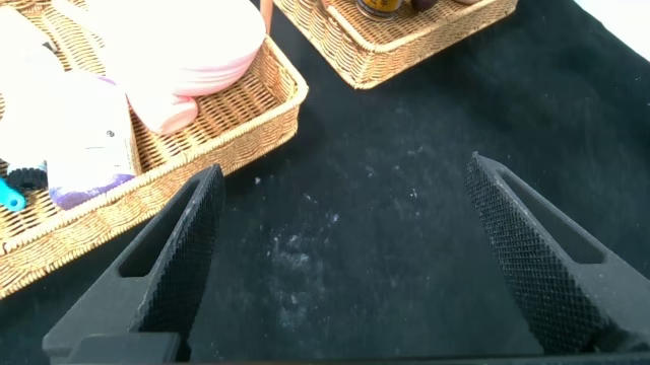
| point (204,136) depth value | 352mm |
| depth reading for point (479,67) | 495mm |
| closer to viewer point (350,155) vs point (159,51) | point (159,51) |
| distance between point (350,155) and point (29,136) | 303mm |
